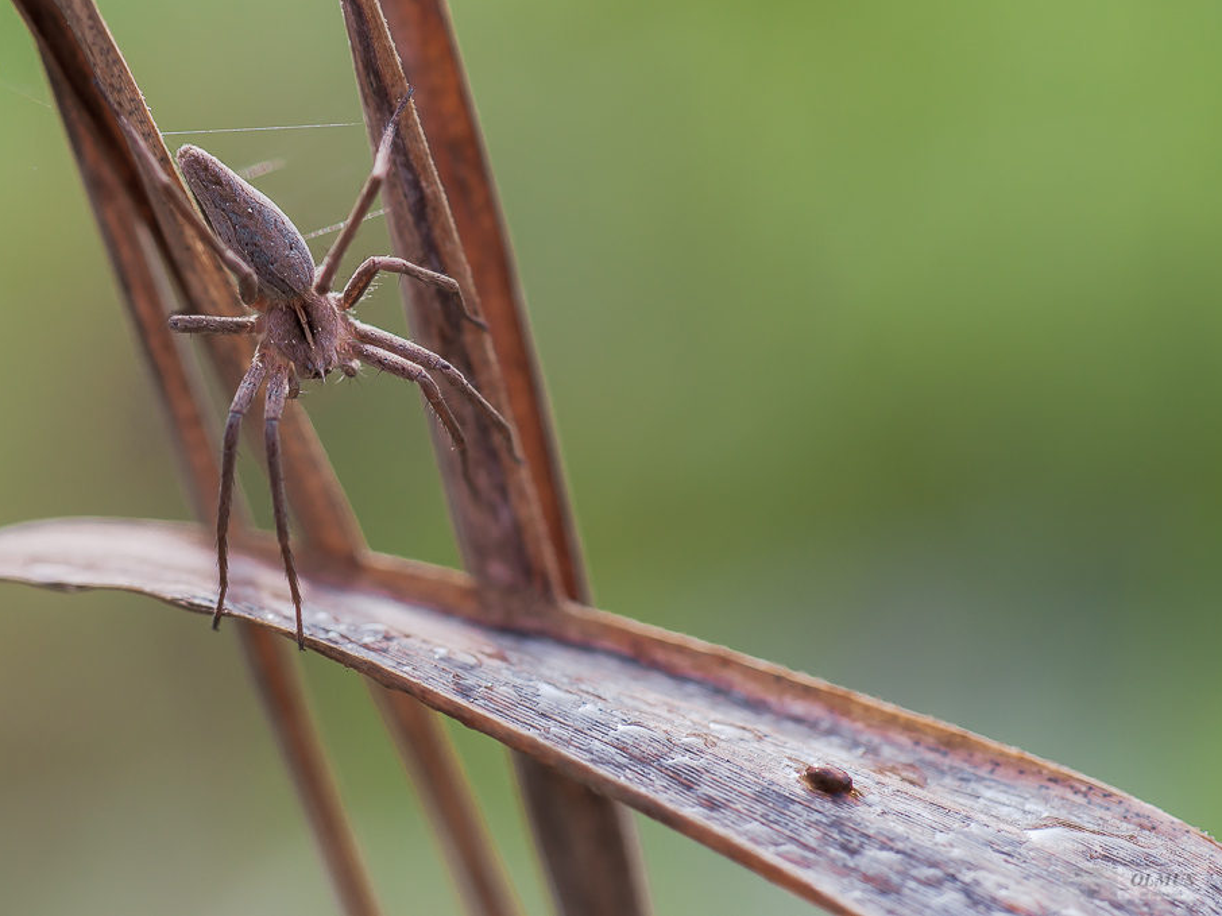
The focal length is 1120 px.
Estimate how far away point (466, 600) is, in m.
0.041
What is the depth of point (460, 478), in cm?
4.2
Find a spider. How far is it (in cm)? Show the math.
Pixel: (301, 323)
Endpoints: (213, 157), (301, 645)
Span in pixels = √((301 − 213)² + (645 − 157)²) = 496 px
True span ≈ 2.4 cm
Distance = focal length × true span ÷ span in pixels = 1120 × 2.4 ÷ 496 = 5.4 cm
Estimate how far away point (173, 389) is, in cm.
4.7
